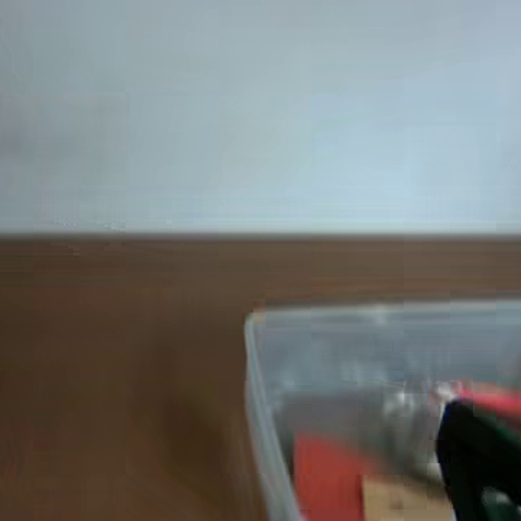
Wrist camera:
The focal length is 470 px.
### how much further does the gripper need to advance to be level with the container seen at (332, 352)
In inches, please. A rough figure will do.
11 in

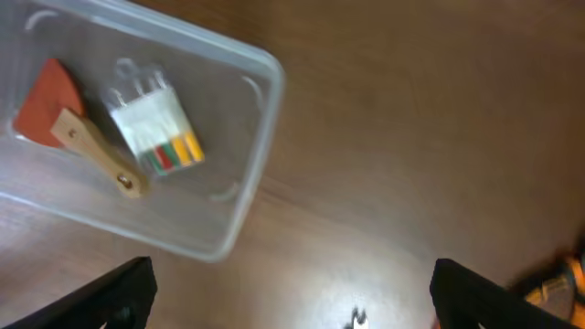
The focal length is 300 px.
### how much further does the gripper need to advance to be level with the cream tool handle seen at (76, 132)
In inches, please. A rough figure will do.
9 in

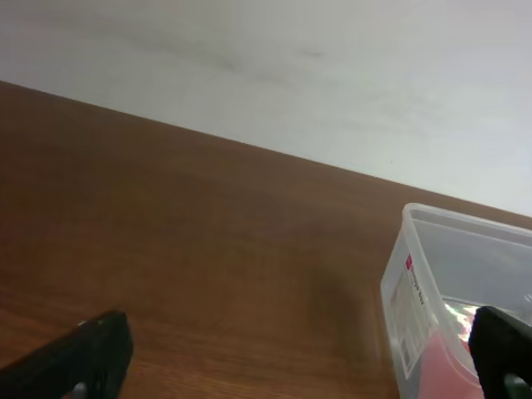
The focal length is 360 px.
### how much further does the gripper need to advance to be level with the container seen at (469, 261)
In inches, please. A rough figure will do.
9 in

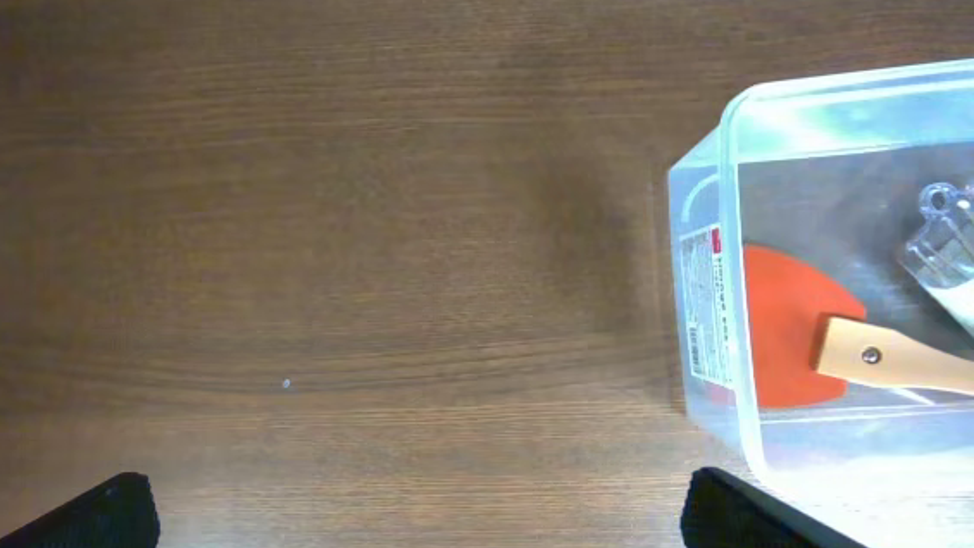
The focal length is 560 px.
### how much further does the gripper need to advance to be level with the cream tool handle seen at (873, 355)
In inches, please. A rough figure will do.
8 in

